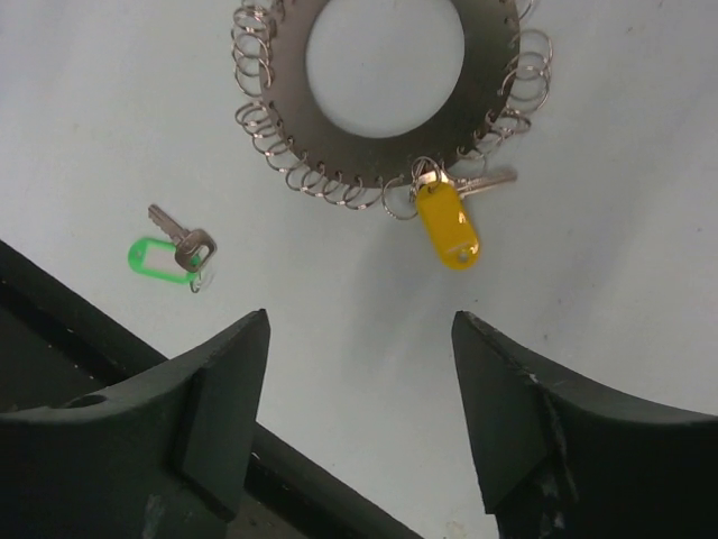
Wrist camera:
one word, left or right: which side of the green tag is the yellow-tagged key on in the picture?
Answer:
Right
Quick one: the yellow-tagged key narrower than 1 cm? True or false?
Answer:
False
